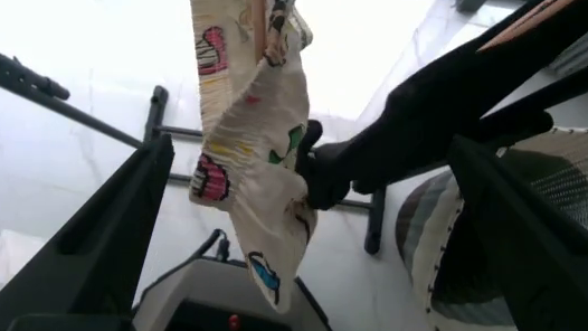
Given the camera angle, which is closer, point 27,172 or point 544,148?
point 544,148

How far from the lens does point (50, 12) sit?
1198 mm

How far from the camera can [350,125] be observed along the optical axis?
1171 millimetres

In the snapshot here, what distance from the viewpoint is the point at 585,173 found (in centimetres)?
84.6

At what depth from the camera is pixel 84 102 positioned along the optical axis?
1152mm

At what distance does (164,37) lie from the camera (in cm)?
119.7

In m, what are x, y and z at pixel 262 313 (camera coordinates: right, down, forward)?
(-0.075, 0.347, 0.854)

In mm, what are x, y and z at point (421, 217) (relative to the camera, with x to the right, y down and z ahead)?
(295, 120, 849)

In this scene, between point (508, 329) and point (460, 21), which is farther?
point (460, 21)

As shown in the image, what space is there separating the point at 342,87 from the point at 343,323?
2.398 feet

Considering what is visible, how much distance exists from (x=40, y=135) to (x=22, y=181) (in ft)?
0.51

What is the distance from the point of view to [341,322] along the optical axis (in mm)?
1088

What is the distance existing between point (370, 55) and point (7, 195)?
125.1cm

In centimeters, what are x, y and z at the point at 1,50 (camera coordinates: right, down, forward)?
(-100.3, -39.3, 117.1)

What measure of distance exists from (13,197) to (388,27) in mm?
1334

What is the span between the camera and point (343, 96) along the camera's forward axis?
1181 millimetres

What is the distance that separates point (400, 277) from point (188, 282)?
0.63 meters

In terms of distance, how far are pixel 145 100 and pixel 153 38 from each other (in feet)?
0.72

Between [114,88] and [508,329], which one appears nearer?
[508,329]

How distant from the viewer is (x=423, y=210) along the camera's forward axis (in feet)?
2.84

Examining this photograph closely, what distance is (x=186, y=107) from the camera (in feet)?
3.82
